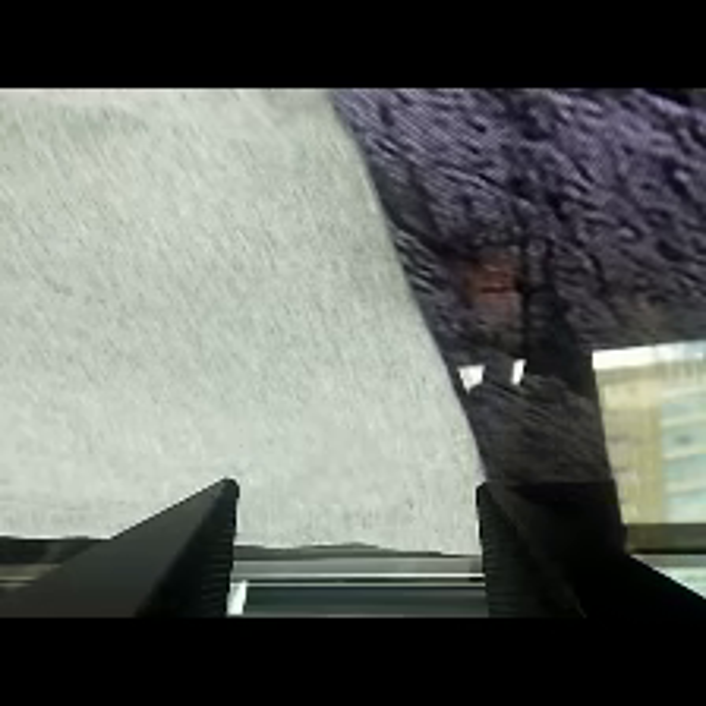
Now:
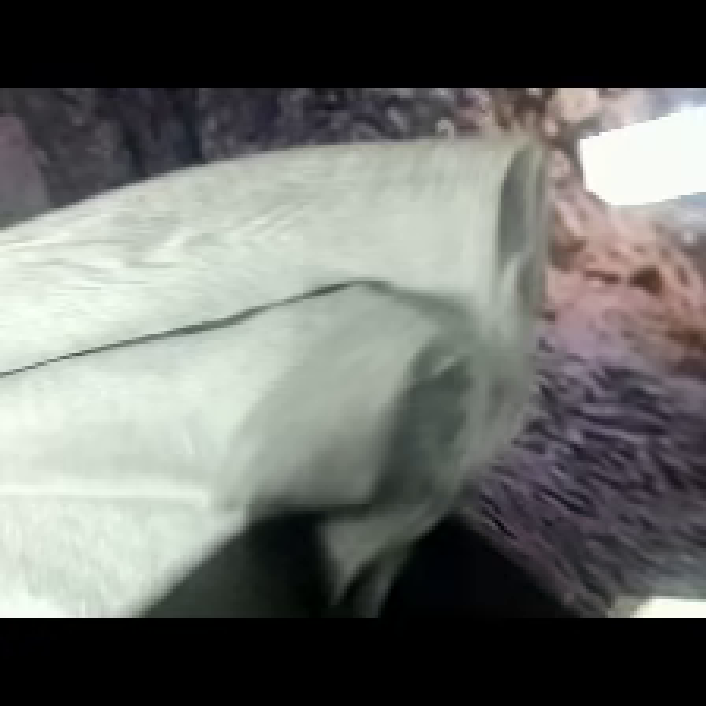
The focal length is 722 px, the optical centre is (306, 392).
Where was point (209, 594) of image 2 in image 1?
on the gripper
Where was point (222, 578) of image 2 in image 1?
on the gripper
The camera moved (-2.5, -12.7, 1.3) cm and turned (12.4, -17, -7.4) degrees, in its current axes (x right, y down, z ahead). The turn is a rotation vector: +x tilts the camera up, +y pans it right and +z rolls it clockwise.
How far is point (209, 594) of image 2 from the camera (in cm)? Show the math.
Same point in image 1: it moves with the camera, so can't triangulate
Depth by eye ≈ 10.9 cm
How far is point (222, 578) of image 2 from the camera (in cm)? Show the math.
Same point in image 1: it moves with the camera, so can't triangulate
Depth by eye ≈ 11.3 cm
